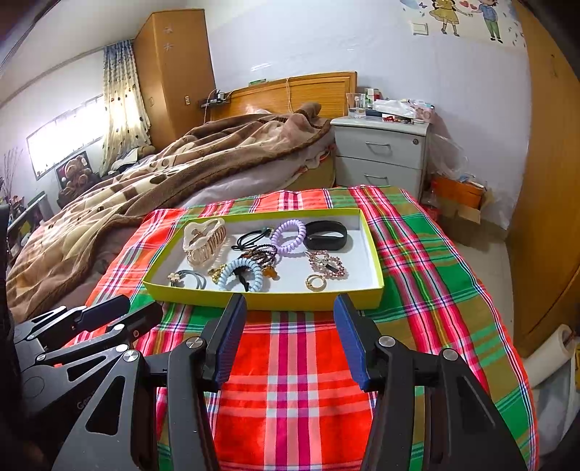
| nearer the camera, the plaid cloth near [435, 272] or the grey bedside cabinet near [381, 156] | The plaid cloth |
| pixel [155, 144] distance from the shallow yellow-green box near [254, 299] | 2.599 meters |
| farther from lens, pixel [390, 177] or pixel [211, 309] | Pixel [390, 177] |
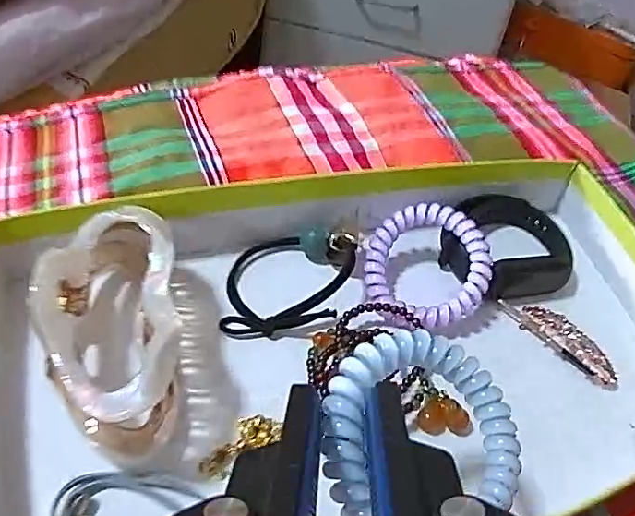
| the rhinestone clip near [571, 340] distance from pixel [223, 211] | 0.154 meters |
